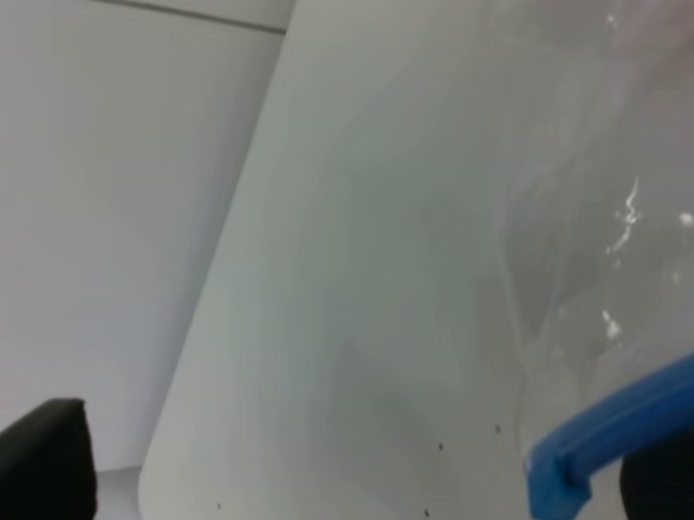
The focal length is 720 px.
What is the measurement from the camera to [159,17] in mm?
346

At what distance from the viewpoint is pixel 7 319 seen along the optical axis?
426 mm

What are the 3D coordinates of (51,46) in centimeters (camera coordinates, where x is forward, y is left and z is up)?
(35.4, 14.5, 10.5)

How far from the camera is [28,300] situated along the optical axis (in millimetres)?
421

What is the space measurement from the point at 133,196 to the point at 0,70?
0.291 ft

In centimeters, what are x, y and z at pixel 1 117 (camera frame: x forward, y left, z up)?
(37.1, 17.7, 7.3)

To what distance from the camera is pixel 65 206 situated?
395 mm

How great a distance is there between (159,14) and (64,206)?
12.0cm

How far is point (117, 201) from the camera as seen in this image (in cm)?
39.6

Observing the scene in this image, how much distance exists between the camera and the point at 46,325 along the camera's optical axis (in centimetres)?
43.1

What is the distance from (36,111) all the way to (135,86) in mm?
53

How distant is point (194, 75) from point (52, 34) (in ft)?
0.227

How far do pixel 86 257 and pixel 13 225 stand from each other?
0.137 ft

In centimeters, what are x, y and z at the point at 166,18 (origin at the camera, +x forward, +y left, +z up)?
(34.7, 8.7, 11.6)

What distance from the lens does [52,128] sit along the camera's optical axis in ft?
1.228

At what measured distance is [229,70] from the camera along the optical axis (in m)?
0.368

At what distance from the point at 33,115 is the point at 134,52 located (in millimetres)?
64

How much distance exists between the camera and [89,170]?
38.6 centimetres
